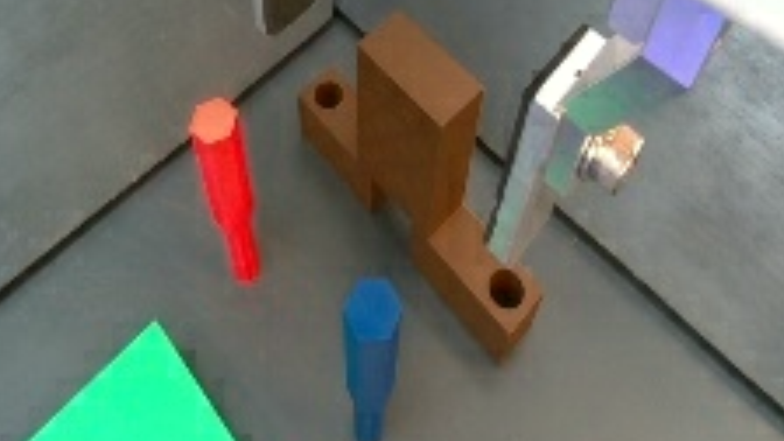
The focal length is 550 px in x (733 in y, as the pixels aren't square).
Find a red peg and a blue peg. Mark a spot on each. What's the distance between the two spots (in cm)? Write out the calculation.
Red peg: pixel (225, 183), depth ≈ 26.8 cm
Blue peg: pixel (372, 358), depth ≈ 21.5 cm
Offset in the image plane ≈ 8.8 cm
Depth offset = 26.8 - 21.5 = 5.3 cm
Straight-line distance = √(offset in the image plane² + depth offset²) = √(8.8² + 5.3²) = 10.3 cm
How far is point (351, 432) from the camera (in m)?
0.29
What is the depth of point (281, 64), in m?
0.42
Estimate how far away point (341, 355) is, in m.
0.31
